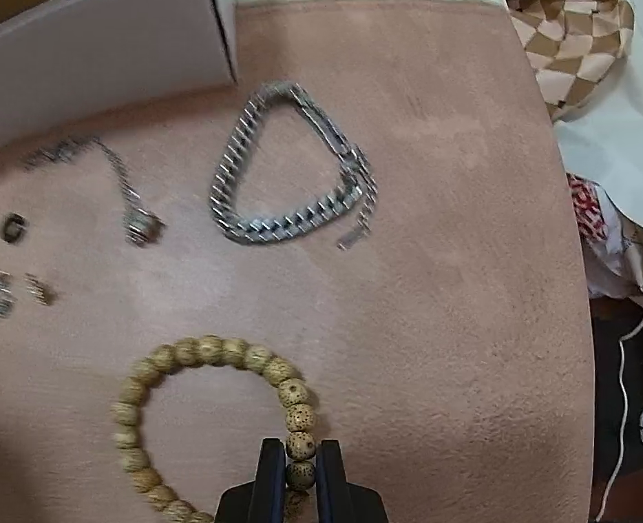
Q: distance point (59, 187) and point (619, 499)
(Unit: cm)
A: 81.9 centimeters.
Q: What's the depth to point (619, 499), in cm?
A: 49.7 centimeters.
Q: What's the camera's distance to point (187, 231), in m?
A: 0.159 meters.
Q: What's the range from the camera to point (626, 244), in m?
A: 0.457 meters.
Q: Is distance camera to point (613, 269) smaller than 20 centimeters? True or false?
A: False.
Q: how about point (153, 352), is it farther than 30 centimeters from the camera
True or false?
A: False.
